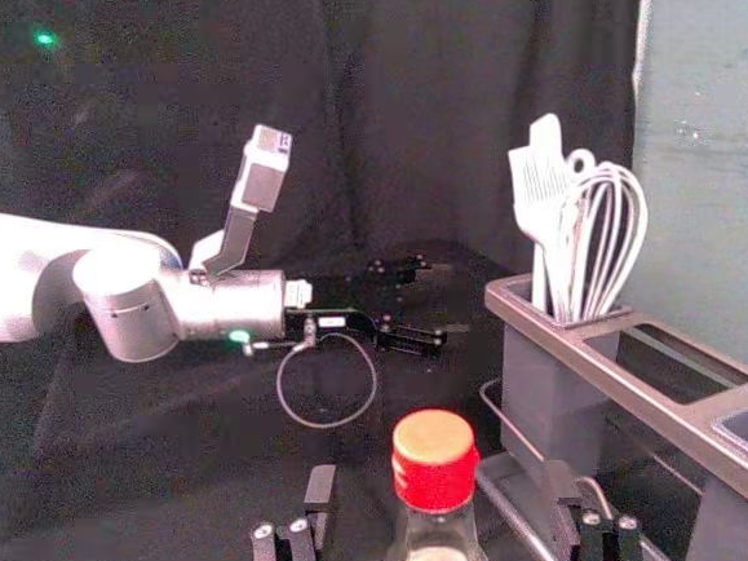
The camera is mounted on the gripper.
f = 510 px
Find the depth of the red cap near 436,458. Somewhere near 169mm.
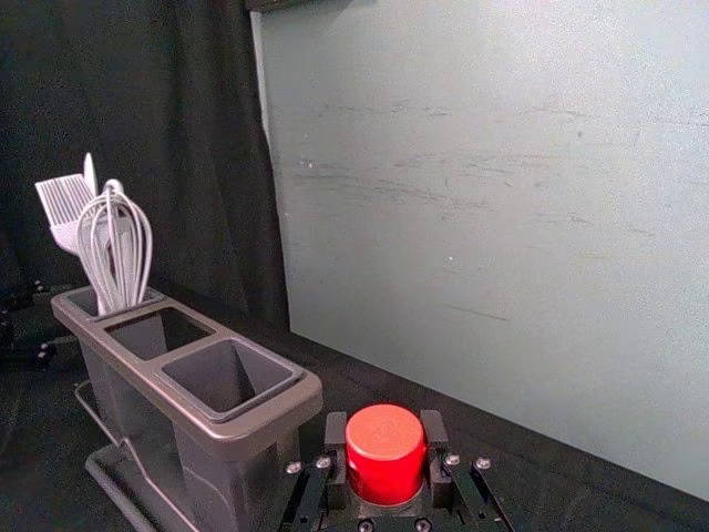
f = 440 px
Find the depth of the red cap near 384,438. Somewhere near 144mm.
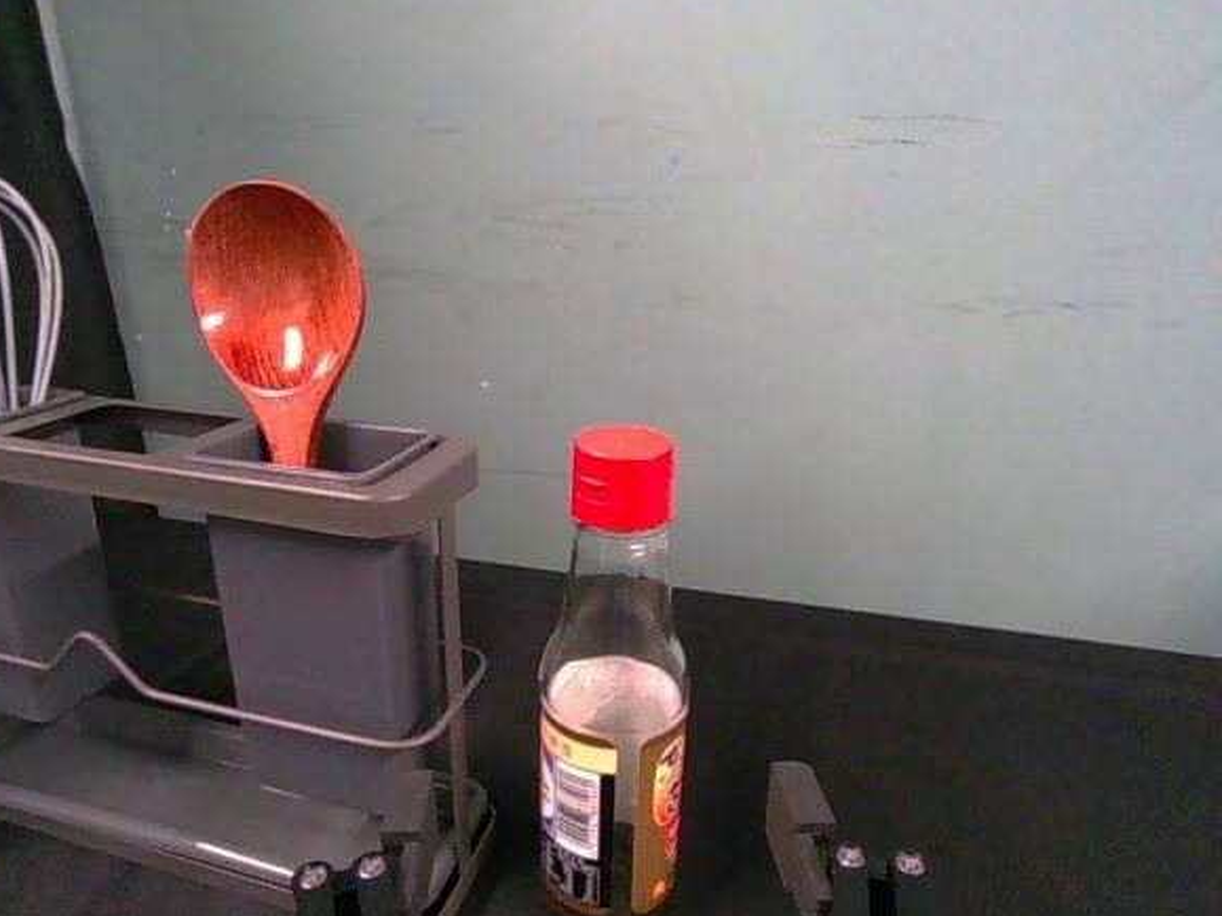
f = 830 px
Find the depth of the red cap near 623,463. Somewhere near 222mm.
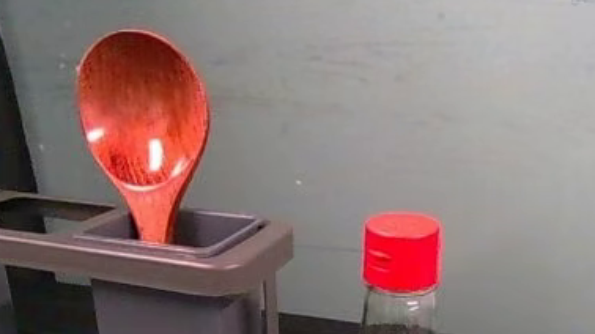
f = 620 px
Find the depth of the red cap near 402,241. Somewhere near 222mm.
